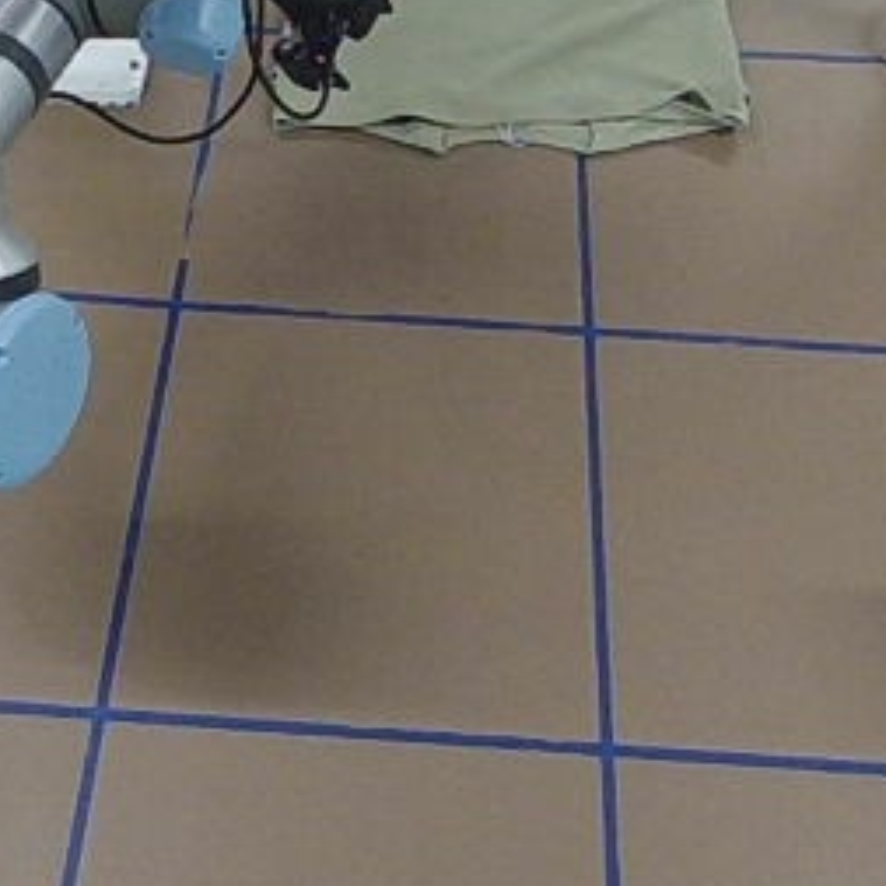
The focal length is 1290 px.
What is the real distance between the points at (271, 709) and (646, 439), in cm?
41.2
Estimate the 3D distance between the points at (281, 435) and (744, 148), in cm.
60.2
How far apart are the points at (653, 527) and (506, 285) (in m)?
0.285
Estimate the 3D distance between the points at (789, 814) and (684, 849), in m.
0.088
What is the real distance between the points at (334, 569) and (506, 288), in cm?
34.2
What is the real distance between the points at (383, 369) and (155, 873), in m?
0.481
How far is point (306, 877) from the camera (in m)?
0.950
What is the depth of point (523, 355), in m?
1.219
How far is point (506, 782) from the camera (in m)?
0.988
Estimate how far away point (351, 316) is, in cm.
124.1
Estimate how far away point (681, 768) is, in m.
0.997
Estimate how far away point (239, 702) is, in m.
1.024
